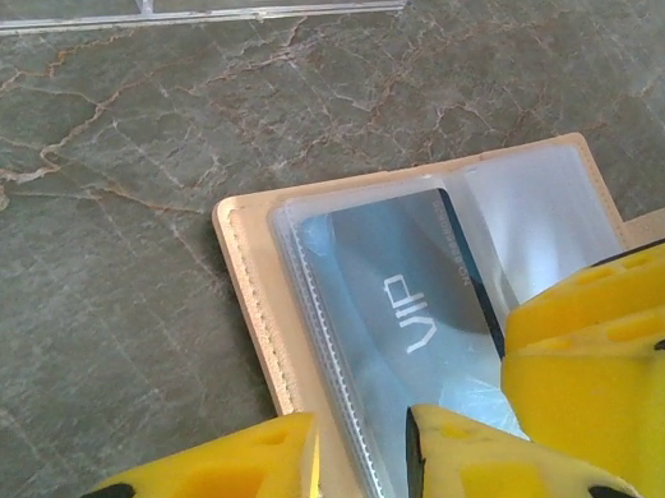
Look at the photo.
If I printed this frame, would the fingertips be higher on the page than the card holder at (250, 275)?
No.
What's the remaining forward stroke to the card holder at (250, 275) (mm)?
Close to 41 millimeters.
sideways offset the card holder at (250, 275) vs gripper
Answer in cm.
It comes to 3 centimeters left.
